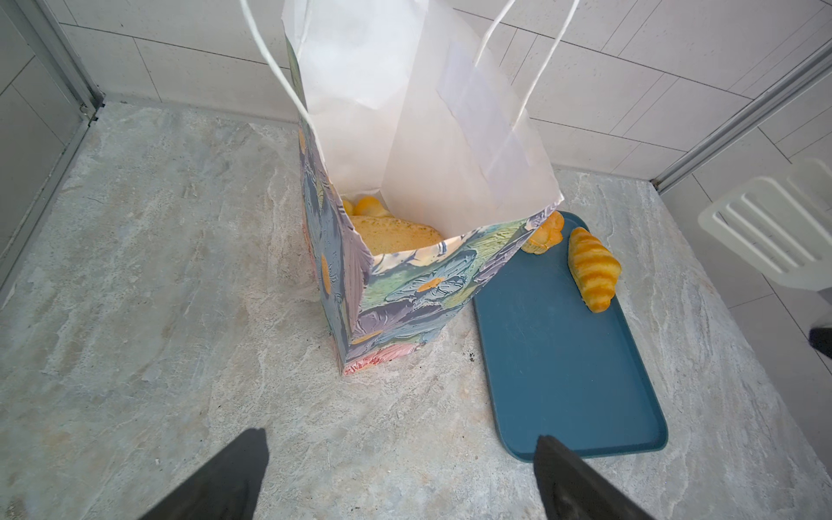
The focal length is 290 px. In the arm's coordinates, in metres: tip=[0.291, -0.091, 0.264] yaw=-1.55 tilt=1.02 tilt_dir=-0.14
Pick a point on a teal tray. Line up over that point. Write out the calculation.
Teal tray: at (570, 387)
Spot straight below the gripper: (338, 457)
Gap right in the picture ≈ 0.320 m
Gap up in the picture ≈ 0.077 m
Picture right, in the arm's axes = (cos(yaw), sin(yaw)) = (cos(-1.55), sin(-1.55)) = (0.021, -1.000)
Picture up, in the arm's axes = (-sin(yaw), cos(yaw)) = (1.000, 0.021)
Move = gap right · picture right + gap up · picture up = 0.320 · (0.021, -1.000) + 0.077 · (1.000, 0.021) = (0.084, -0.318) m
Goal = tip + move = (0.291, -0.091) + (0.084, -0.318) = (0.375, -0.409) m
Distance to move = √(0.084² + (-0.318)²) = 0.329 m
Lined up before moving (within 0.02 m)? 0.329 ≥ 0.02, so no
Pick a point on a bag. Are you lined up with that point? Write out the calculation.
Bag: at (400, 91)
Spot straight below the gripper: (338, 457)
Gap right in the picture ≈ 0.016 m
Gap up in the picture ≈ 0.302 m
Picture right, in the arm's axes = (cos(yaw), sin(yaw)) = (cos(-1.55), sin(-1.55)) = (0.021, -1.000)
Picture up, in the arm's axes = (-sin(yaw), cos(yaw)) = (1.000, 0.021)
Move = gap right · picture right + gap up · picture up = 0.016 · (0.021, -1.000) + 0.302 · (1.000, 0.021) = (0.302, -0.010) m
Goal = tip + move = (0.291, -0.091) + (0.302, -0.010) = (0.593, -0.101) m
Distance to move = √(0.302² + (-0.010)²) = 0.302 m
Lined up (within 0.02 m)? 0.302 ≥ 0.02, so no
